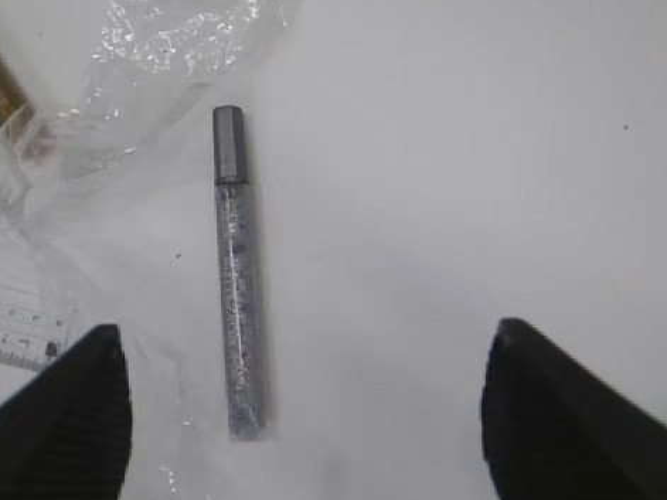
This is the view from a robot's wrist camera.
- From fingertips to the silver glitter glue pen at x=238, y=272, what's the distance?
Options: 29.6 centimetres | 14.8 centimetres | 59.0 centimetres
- 14.8 centimetres
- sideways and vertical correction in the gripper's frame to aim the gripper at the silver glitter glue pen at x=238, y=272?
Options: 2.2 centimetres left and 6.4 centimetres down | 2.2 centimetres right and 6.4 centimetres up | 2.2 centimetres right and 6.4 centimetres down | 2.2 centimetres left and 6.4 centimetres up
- 2.2 centimetres left and 6.4 centimetres down
